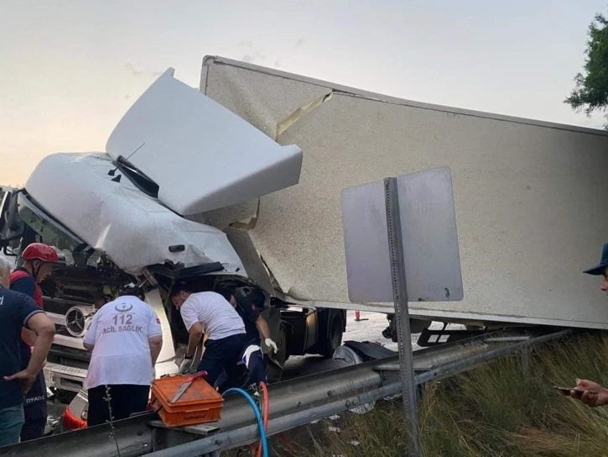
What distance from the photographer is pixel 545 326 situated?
18.7ft

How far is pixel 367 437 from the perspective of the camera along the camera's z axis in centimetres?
314

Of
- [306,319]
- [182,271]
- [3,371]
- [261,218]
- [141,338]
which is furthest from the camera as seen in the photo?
[306,319]

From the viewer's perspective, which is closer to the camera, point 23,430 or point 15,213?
point 23,430

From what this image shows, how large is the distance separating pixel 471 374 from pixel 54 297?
12.5 ft

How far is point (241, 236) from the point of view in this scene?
5129 mm

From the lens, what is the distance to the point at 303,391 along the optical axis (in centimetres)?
316

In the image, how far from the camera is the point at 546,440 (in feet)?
10.4

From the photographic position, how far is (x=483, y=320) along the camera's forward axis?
17.4ft

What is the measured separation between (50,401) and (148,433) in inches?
130

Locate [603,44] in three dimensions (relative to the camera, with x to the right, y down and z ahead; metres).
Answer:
(3.30, -2.03, 6.08)

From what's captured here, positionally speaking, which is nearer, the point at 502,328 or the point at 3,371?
the point at 3,371

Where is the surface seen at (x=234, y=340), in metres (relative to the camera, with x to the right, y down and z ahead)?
(-0.55, 0.88, 4.33)

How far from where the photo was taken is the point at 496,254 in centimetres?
557

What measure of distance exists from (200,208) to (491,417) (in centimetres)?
275

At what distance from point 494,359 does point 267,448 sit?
274cm

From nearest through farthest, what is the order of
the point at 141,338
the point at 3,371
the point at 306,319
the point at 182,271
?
the point at 3,371
the point at 141,338
the point at 182,271
the point at 306,319

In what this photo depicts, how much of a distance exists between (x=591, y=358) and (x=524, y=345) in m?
0.64

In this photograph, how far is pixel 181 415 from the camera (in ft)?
7.77

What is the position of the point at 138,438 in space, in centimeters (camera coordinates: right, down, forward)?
(-72, 91, 239)

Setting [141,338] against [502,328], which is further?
[502,328]

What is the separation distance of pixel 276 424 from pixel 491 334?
3060 millimetres

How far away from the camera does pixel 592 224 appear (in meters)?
6.01
